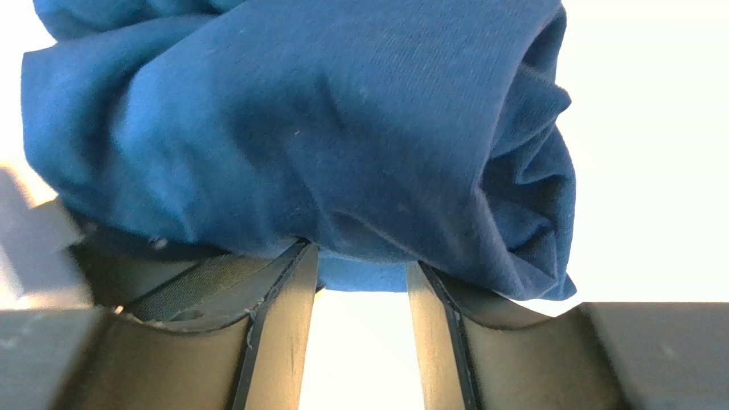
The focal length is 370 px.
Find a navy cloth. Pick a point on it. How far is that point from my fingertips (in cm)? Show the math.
Where the fingertips would meet: pixel (358, 246), depth ≈ 14.9 cm
Navy cloth: pixel (244, 126), depth ≈ 11.4 cm
Forward = object depth - fingertip depth = 11.4 - 14.9 = -3.5 cm
Right of the fingertips ≈ -3.5 cm
Down from the fingertips ≈ -4.1 cm
Straight-line distance = √(forward² + right² + down²) = √((-3.5)² + (-3.5)² + (-4.1)²) = 6.4 cm
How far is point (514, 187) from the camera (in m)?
0.116
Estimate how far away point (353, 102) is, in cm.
9.5
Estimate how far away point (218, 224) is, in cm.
14.8
